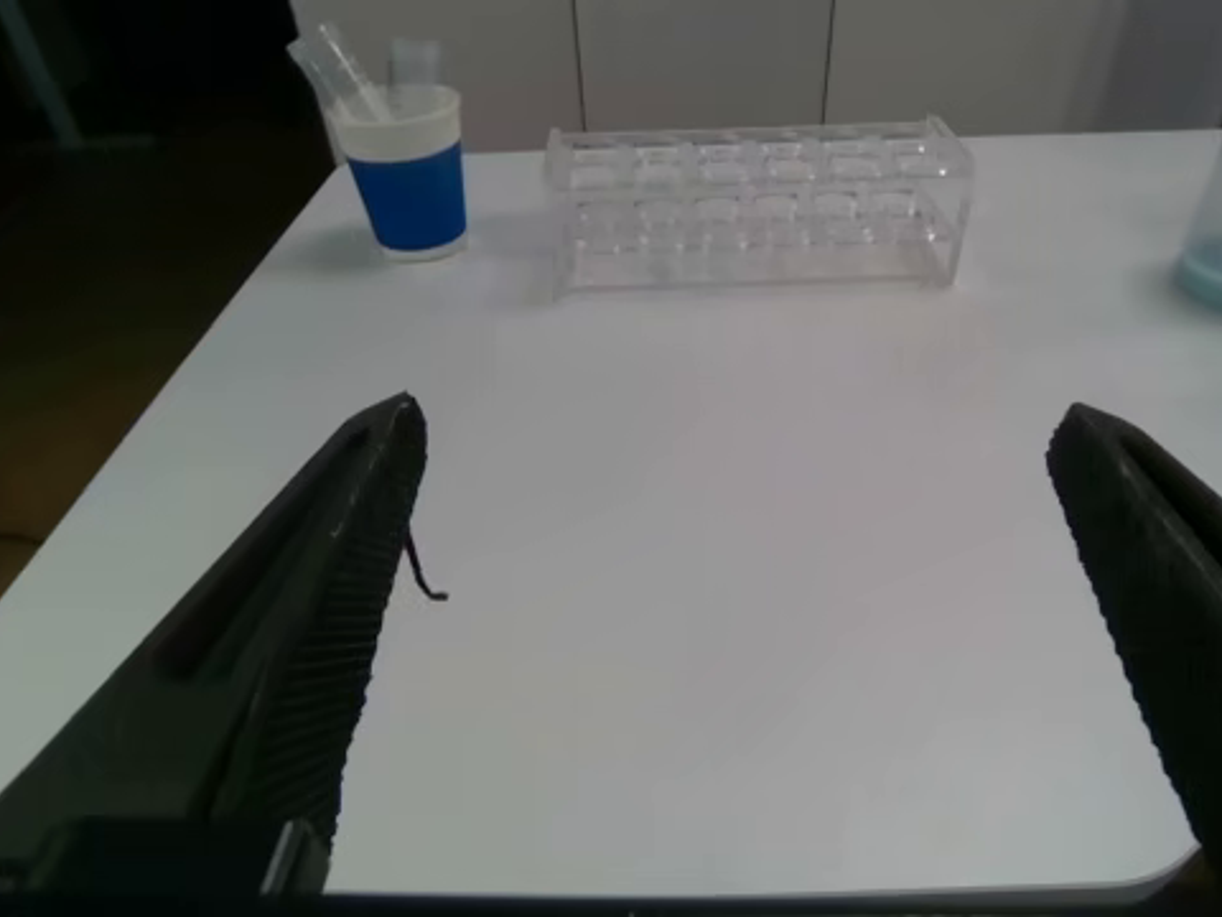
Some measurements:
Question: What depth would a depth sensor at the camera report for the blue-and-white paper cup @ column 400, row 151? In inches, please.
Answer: 19 in

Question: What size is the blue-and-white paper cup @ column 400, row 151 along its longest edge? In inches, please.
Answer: 4 in

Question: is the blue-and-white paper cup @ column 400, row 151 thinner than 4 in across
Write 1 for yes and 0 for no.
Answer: 1

